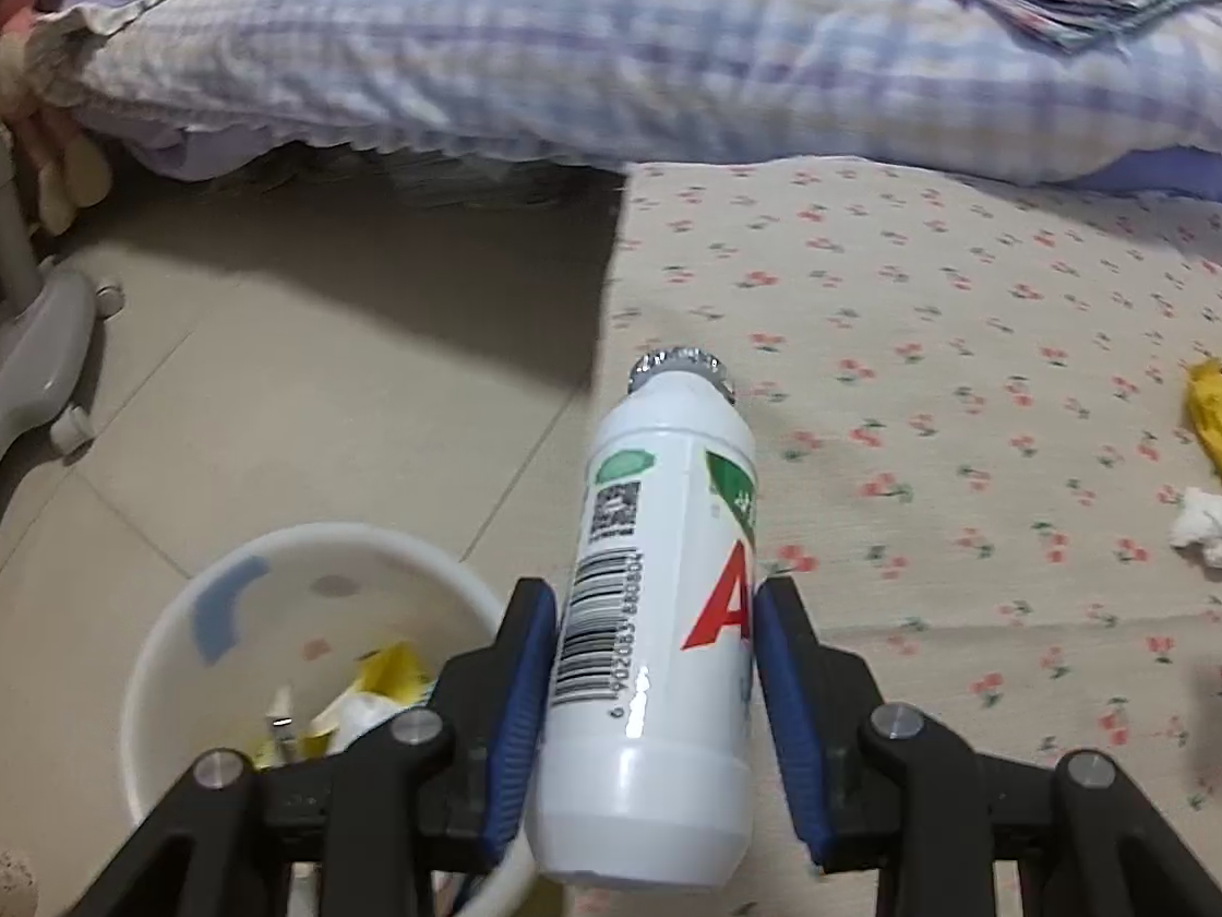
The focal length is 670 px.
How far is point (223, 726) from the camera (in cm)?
25.0
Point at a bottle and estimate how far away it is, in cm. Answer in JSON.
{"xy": [639, 775], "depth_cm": 8.7}
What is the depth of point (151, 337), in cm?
79.2
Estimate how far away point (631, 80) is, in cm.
47.3
